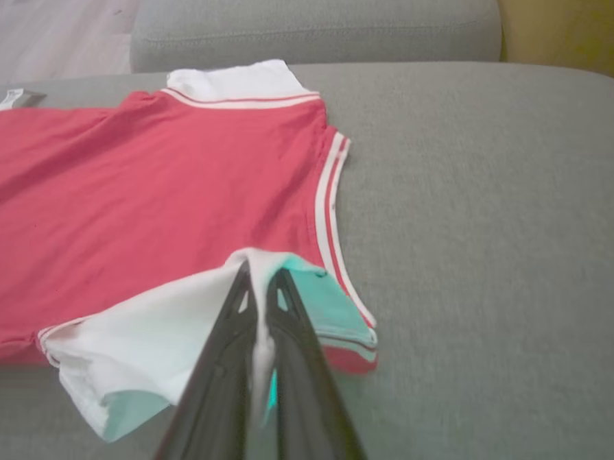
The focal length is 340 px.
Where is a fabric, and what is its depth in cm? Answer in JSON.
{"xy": [222, 16], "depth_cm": 47.7}
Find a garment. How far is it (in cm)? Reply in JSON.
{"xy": [76, 205], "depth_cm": 28.6}
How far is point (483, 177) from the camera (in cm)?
26.2
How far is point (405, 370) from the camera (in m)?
0.205
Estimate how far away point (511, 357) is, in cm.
20.2
